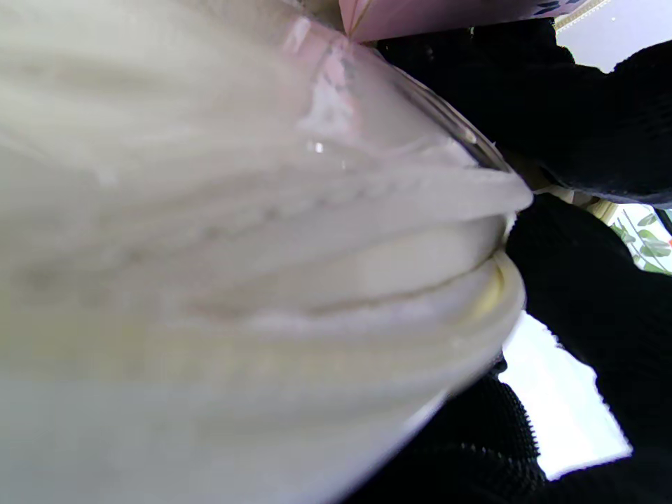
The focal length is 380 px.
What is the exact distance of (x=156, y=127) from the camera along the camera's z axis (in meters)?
0.08

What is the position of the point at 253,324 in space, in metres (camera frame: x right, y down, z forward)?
(-0.013, 0.012, 0.063)

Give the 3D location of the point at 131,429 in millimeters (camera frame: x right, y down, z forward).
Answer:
(-27, 24, 53)

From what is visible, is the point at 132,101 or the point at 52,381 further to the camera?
the point at 132,101

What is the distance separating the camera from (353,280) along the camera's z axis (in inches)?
2.78

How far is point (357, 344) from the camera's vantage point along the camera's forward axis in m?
0.07

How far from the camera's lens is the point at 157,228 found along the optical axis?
0.219ft

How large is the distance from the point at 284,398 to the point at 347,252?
0.092 ft

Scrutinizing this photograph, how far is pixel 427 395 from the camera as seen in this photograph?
0.213ft

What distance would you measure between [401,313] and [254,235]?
0.100 ft

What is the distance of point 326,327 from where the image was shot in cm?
6.5

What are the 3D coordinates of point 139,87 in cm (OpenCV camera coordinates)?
(-4.0, -3.3, 7.9)

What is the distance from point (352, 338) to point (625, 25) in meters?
0.53

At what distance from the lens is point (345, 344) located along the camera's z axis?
0.06m

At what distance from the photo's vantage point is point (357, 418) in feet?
0.20

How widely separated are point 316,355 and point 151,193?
4.1cm

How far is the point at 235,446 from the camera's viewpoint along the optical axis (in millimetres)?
55

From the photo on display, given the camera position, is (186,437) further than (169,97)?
No

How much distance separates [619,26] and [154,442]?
0.55m
